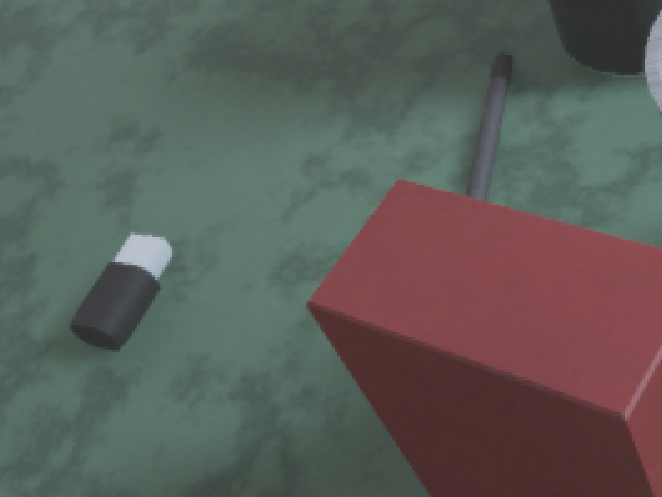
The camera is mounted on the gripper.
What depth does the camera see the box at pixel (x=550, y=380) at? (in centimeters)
approx. 22.9 centimeters

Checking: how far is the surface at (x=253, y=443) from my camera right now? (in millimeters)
approx. 367 millimeters

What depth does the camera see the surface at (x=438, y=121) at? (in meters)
approx. 0.429 meters

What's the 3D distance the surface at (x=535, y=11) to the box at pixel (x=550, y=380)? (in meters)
approx. 0.251 meters

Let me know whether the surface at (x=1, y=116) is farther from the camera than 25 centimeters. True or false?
true

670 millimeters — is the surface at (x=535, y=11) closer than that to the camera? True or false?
true

